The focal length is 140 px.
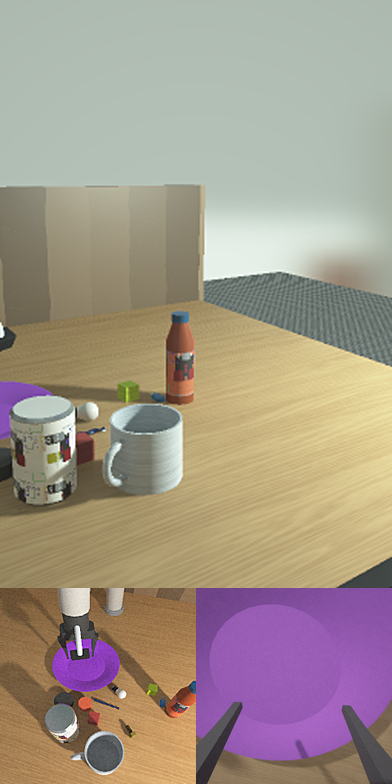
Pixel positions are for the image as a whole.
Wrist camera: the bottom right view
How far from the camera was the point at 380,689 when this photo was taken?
138 millimetres

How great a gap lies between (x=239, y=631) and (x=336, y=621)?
0.281ft

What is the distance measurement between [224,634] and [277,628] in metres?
0.048

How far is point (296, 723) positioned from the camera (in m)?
0.180

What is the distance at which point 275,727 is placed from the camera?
0.598 ft

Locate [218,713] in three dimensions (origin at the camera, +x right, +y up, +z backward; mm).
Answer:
(-90, -33, -164)

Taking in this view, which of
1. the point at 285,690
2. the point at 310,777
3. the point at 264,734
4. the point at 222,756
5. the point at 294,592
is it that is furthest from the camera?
the point at 310,777

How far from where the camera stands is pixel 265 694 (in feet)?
0.517

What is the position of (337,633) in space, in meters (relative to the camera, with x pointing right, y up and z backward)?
(0.038, 0.047, -0.123)

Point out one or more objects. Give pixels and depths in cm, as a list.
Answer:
- plate (292, 665): 14.0 cm

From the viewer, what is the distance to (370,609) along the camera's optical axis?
105 mm

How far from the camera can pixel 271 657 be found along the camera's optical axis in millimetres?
136

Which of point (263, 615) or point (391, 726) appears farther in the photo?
point (391, 726)

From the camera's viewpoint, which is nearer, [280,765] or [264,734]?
[264,734]

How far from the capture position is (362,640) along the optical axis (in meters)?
0.121

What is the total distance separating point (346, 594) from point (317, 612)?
0.078 ft

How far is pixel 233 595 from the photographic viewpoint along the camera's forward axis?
107 millimetres
